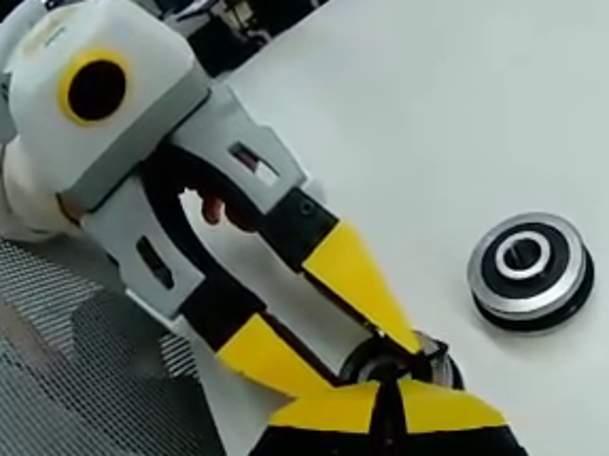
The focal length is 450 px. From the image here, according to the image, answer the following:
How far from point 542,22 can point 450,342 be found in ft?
0.77

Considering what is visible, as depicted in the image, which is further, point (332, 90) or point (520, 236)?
point (332, 90)

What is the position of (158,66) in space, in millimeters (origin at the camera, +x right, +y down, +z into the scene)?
(-55, -57, 151)

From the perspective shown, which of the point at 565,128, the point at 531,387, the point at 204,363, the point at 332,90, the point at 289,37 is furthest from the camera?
the point at 289,37

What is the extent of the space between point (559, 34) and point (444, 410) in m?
0.26

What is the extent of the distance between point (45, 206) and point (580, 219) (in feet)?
0.82

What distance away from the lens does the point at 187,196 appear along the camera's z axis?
1.256 feet

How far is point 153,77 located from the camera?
15.3 cm

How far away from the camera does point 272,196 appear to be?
0.16 m

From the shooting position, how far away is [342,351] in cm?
18.3

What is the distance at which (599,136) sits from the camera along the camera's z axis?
0.553ft

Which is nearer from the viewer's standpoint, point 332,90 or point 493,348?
point 493,348

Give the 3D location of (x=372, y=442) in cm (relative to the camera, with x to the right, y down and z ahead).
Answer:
(1.2, 4.2, 8.0)

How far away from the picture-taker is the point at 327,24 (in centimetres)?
51.5

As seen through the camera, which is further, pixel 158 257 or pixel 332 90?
pixel 332 90

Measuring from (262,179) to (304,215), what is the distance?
24 mm

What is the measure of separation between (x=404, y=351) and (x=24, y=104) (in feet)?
0.49

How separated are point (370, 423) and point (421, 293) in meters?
0.10

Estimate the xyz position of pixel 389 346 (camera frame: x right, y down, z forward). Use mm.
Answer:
(27, 40, 144)

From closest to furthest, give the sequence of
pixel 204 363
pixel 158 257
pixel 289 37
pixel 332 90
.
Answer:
1. pixel 158 257
2. pixel 204 363
3. pixel 332 90
4. pixel 289 37

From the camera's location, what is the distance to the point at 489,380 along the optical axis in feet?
0.45

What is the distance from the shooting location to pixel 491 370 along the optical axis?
13.8cm

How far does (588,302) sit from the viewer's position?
0.424 feet
